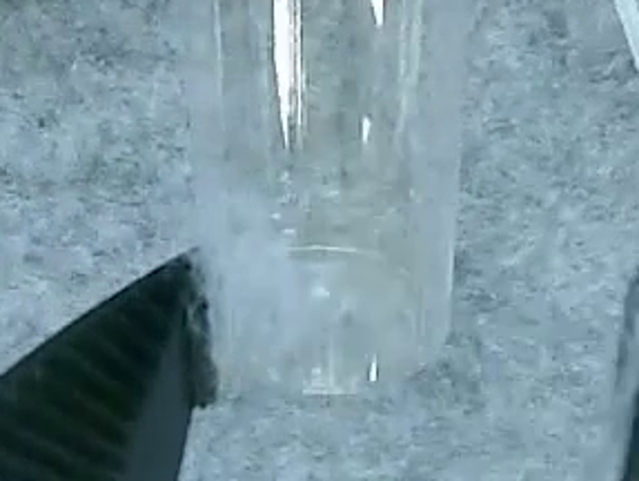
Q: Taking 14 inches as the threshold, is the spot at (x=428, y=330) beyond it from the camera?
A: no
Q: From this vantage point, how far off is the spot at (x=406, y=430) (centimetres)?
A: about 21.4 centimetres
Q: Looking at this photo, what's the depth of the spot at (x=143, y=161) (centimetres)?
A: about 18.0 centimetres
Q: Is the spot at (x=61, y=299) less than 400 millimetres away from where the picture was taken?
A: yes
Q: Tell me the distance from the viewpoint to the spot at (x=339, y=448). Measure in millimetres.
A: about 217 millimetres
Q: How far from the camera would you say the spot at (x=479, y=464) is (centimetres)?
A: about 21.9 centimetres
